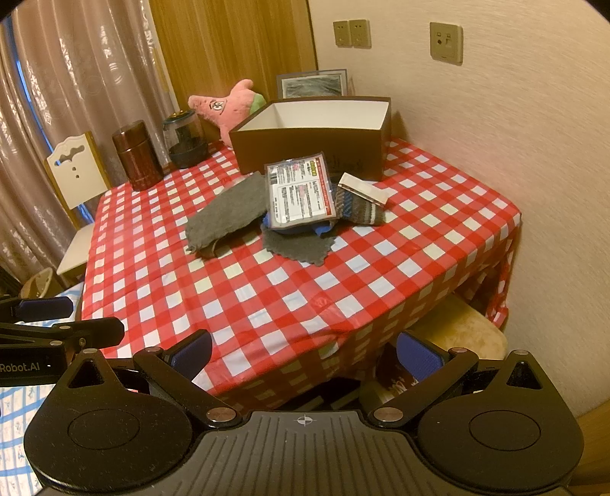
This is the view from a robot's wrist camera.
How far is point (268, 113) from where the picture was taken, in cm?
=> Depth: 71.9 cm.
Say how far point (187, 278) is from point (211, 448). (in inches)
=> About 17.5 in apart.
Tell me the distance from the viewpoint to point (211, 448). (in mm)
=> The camera is 45 mm from point (211, 448).
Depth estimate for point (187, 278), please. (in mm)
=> I'd say 453 mm.
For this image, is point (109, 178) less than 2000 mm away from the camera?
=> yes
